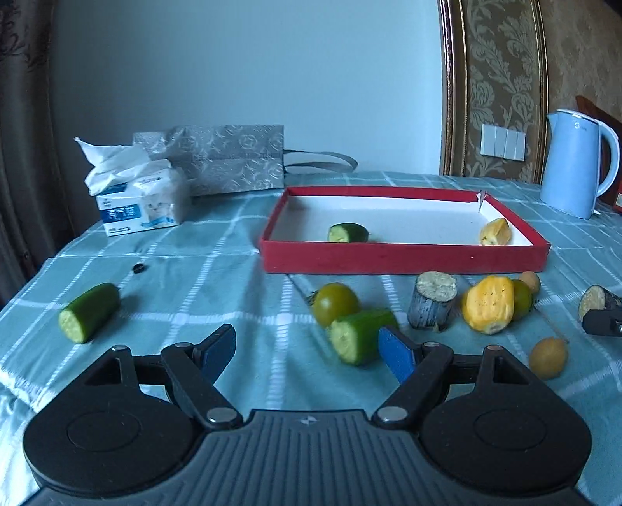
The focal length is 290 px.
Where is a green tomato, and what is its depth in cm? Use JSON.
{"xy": [333, 301], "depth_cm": 19.6}
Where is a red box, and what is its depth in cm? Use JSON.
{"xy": [292, 243], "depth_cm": 25.7}
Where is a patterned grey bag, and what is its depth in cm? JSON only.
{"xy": [225, 159], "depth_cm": 48.9}
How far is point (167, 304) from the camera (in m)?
0.238
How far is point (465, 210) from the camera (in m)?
0.410
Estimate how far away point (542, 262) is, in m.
0.248
